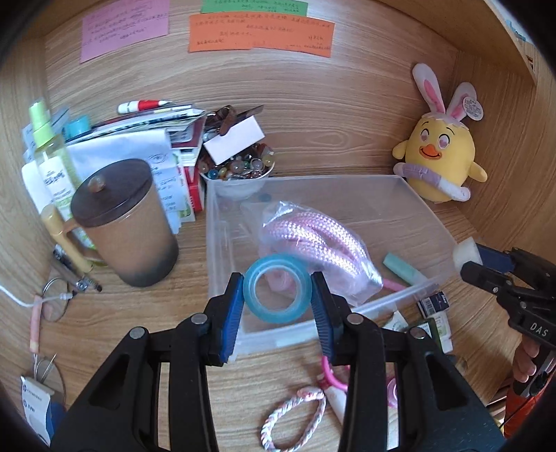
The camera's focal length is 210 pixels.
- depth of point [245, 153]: 28.3 centimeters.
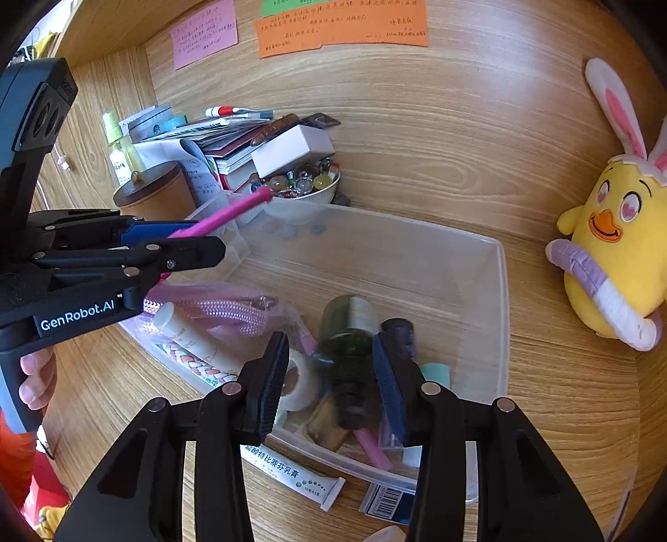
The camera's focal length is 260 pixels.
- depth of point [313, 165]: 28.0 centimeters.
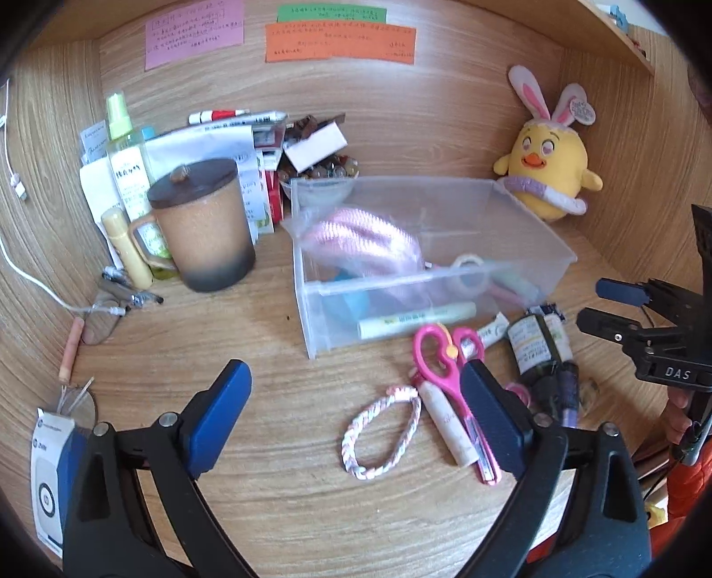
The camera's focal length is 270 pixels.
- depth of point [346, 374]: 20.2 centimeters.
